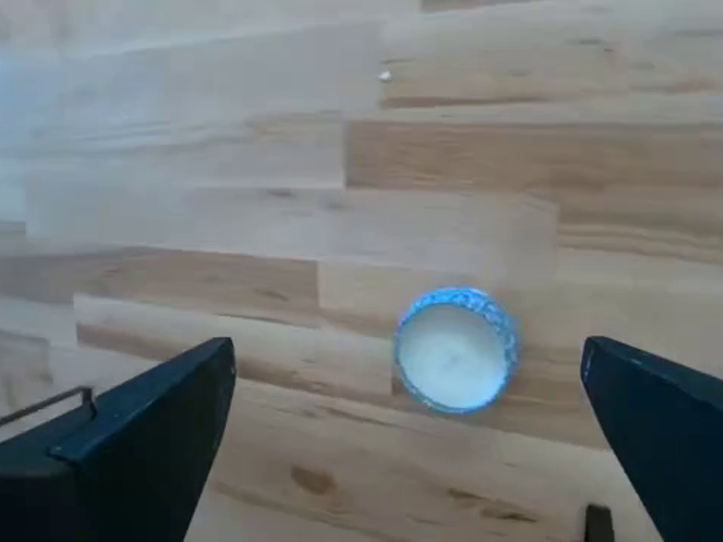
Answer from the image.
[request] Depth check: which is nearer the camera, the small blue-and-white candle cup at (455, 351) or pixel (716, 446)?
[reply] The nearer one is pixel (716, 446).
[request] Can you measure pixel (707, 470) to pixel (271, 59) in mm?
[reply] Around 289mm.
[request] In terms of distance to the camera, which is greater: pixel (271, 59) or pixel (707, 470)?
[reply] I'd go with pixel (271, 59).
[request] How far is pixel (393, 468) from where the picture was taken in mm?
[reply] 307mm from the camera.
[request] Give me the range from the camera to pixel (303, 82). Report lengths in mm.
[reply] That's 284mm.
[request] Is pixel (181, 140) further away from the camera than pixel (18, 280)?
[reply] No.
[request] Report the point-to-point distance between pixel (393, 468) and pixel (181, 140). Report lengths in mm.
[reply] Just about 257mm.
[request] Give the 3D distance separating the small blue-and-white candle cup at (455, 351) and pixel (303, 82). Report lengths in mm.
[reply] That's roughly 176mm.
